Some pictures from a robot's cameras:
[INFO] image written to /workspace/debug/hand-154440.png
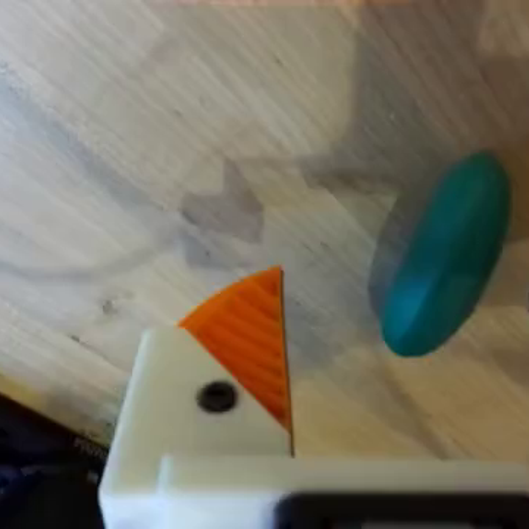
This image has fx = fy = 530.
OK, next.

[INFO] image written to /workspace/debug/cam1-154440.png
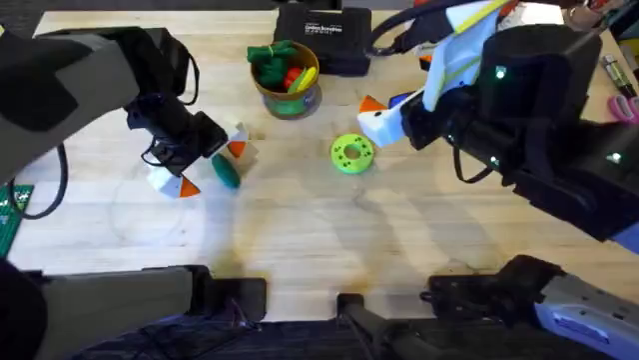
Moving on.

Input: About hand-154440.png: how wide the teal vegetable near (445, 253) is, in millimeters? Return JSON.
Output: {"estimate_mm": 32}
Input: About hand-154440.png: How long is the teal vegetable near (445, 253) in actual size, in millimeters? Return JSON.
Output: {"estimate_mm": 87}
